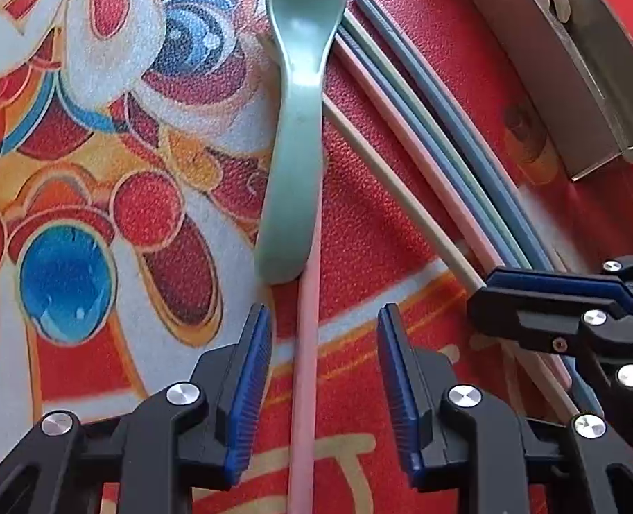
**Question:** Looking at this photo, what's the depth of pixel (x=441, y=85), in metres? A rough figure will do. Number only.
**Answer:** 0.17

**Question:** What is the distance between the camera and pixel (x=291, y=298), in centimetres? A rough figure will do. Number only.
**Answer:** 14

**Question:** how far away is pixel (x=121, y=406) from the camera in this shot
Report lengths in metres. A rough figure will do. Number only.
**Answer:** 0.12

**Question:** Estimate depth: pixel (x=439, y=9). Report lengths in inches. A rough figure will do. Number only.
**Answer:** 8

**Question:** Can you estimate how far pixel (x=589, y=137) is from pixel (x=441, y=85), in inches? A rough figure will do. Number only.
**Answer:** 3

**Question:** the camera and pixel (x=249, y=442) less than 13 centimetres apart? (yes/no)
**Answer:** Yes.

